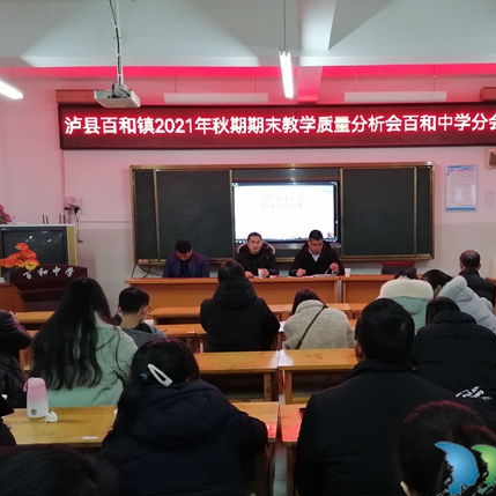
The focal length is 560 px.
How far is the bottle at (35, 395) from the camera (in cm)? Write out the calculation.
Edges: (36, 377), (38, 418)
Actual size: about 15.2 cm
Size in pixels = sqrt((38 - 36)^2 + (418 - 377)^2) = 41 px
Distance from the camera = focal length * actual size / size in pixels = 560 * 15.2 / 41 = 207.6 cm
